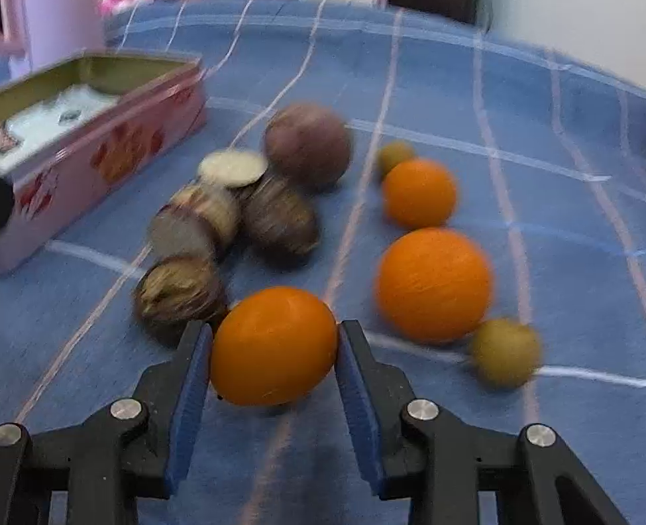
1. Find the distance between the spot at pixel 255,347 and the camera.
I'd estimate 4.2 in.
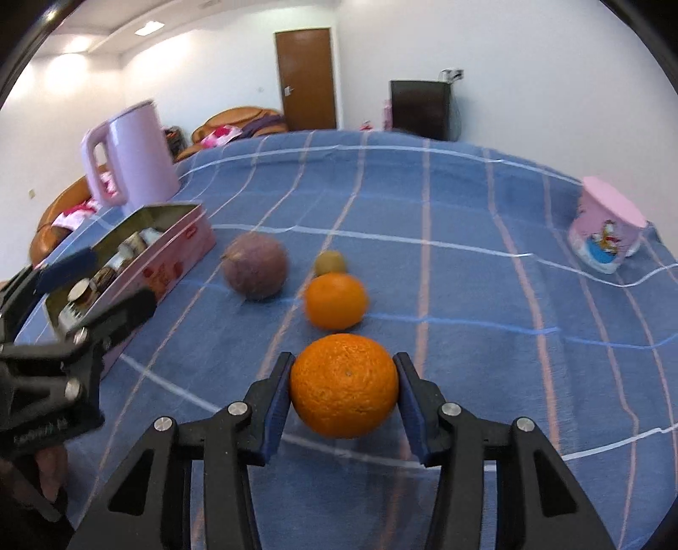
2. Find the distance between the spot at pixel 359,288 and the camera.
I'd estimate 6.2 in.
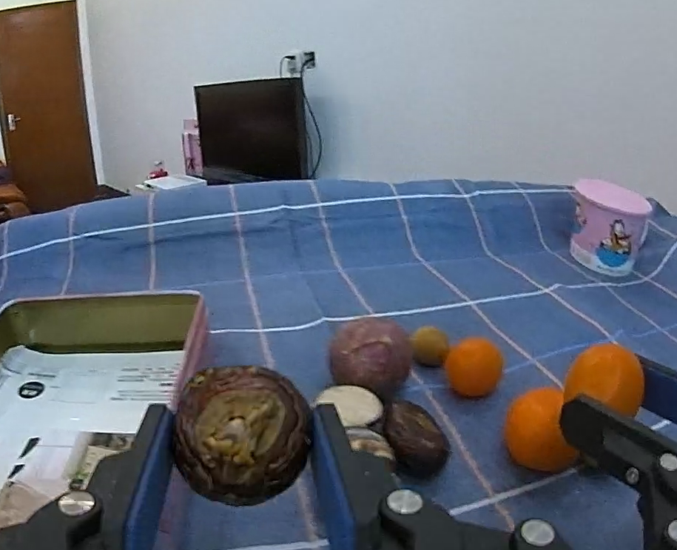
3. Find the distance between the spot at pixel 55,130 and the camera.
I'd estimate 136.3 in.
